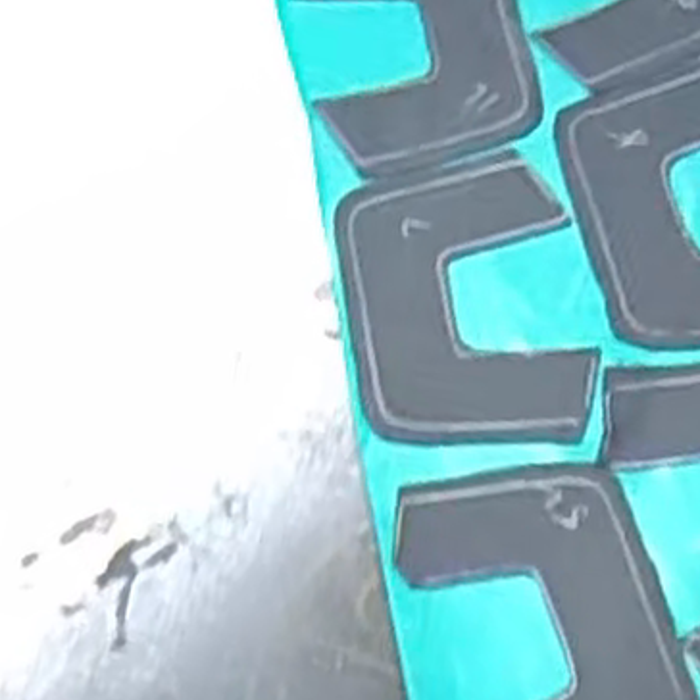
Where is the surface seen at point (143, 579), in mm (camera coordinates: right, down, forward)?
(-63, 70, 460)

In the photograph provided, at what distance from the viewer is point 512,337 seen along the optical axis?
0.477m

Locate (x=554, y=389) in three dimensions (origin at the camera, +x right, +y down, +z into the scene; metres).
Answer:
(0.067, 0.013, 0.471)

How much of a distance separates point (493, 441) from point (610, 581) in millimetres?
56

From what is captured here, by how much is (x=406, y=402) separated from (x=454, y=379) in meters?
0.018

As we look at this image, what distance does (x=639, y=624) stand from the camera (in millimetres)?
445

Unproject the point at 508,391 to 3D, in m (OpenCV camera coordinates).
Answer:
(0.051, 0.013, 0.471)

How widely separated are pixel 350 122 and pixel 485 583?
165mm

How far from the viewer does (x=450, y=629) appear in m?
0.444

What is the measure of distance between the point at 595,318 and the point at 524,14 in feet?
0.391

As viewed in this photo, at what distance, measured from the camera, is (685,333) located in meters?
0.476

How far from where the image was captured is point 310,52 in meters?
0.511

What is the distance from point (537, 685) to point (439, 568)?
4.5cm

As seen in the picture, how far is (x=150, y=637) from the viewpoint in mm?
456

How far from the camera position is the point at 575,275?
0.484 metres

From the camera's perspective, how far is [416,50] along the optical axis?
1.672ft

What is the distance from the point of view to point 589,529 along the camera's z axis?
1.497 ft

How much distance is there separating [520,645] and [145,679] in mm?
113
